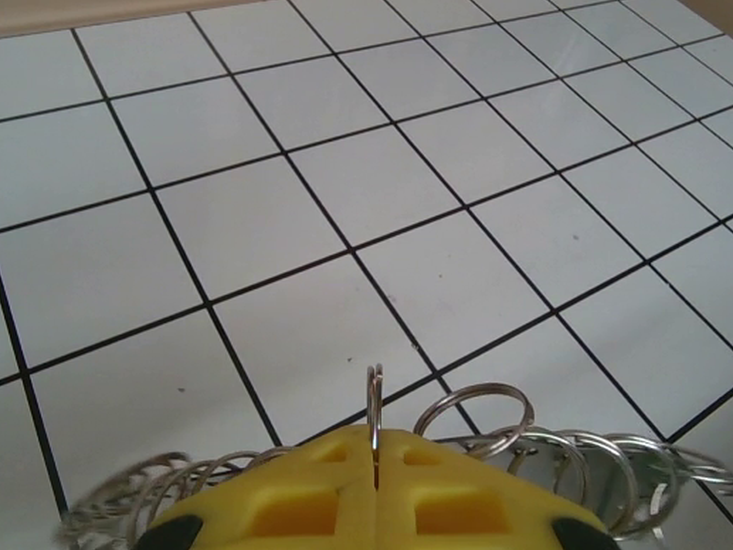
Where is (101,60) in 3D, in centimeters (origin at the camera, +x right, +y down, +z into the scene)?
(-21.4, -17.3, 44.1)

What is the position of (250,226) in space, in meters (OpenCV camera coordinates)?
(-0.077, -0.033, 0.372)

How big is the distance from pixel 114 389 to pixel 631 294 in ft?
1.109

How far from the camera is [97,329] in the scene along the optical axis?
31.2 cm

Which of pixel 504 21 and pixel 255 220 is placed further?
pixel 504 21

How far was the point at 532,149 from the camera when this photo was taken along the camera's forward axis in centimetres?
47.0

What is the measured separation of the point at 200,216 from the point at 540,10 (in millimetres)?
474

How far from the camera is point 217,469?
0.916ft

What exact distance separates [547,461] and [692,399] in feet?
0.372

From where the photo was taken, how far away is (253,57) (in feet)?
1.570

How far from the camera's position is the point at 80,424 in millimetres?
282

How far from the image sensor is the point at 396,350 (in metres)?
0.337

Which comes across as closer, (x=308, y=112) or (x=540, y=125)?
(x=308, y=112)

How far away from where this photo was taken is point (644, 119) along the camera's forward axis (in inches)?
20.75

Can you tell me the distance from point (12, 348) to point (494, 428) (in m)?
0.266

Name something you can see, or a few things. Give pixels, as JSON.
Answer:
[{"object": "keyring", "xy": [377, 406]}]

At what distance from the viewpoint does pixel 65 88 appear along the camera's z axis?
416mm

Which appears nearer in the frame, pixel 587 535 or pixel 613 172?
pixel 587 535
